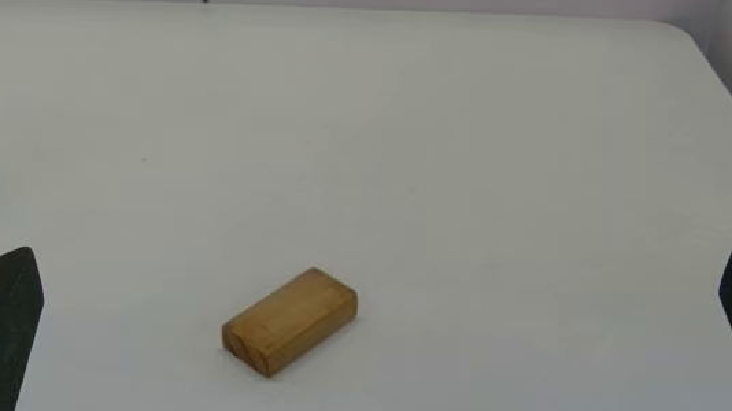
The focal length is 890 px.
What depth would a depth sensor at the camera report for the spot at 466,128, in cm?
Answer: 56.4
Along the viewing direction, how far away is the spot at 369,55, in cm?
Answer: 64.3
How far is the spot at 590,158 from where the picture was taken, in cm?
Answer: 54.1
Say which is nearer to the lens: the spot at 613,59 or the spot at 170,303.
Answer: spot at 170,303
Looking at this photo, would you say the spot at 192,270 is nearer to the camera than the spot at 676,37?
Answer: yep
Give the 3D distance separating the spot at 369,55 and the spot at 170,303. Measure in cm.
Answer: 29.5
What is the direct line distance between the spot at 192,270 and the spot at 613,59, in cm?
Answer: 37.2
